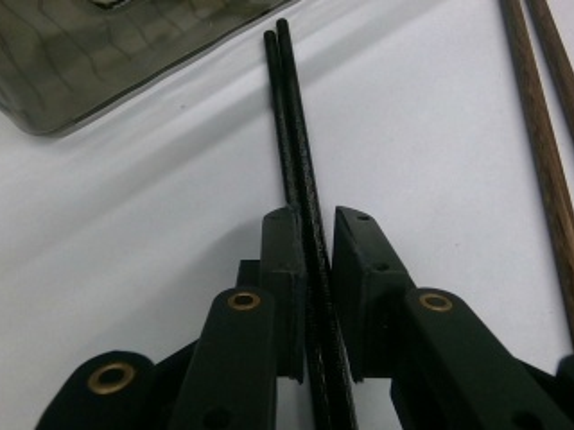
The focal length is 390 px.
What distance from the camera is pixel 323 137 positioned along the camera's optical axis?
0.13 m

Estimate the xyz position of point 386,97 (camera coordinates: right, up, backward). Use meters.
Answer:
(0.034, 0.040, -0.134)

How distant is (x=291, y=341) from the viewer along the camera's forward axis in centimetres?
7.3

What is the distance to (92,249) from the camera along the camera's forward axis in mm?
115

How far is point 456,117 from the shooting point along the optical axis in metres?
0.13

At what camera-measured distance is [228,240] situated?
11.7cm

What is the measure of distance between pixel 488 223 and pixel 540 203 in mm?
19

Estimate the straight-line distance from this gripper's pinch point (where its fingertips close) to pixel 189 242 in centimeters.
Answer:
3.7

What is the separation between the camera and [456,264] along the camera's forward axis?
0.12 metres

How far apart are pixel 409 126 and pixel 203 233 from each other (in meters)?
0.08

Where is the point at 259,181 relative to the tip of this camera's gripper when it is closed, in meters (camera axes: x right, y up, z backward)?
(-0.017, 0.018, -0.010)

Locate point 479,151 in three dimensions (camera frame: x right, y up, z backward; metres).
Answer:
(0.063, 0.021, -0.128)

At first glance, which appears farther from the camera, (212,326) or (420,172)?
(420,172)

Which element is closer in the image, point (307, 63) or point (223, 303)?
point (223, 303)

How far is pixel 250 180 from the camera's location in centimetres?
12.3

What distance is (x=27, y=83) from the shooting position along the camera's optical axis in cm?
10.3

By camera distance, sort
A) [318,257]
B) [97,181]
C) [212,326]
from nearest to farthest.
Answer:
[212,326]
[318,257]
[97,181]

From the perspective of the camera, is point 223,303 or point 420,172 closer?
point 223,303

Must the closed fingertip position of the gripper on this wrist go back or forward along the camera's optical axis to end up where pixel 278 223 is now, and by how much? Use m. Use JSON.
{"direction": "back", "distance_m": 0.025}

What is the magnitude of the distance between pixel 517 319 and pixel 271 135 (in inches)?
3.61

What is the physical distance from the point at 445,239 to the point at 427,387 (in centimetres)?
6.6

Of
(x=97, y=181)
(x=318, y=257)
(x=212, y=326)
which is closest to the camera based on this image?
(x=212, y=326)

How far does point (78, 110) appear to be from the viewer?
0.12m

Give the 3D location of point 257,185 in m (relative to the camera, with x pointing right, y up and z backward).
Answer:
(-0.009, 0.009, -0.123)

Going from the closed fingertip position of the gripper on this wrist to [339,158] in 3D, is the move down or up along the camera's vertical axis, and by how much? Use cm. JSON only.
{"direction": "up", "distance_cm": 2.6}

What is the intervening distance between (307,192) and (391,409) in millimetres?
63

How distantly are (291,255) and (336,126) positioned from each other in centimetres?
6.7
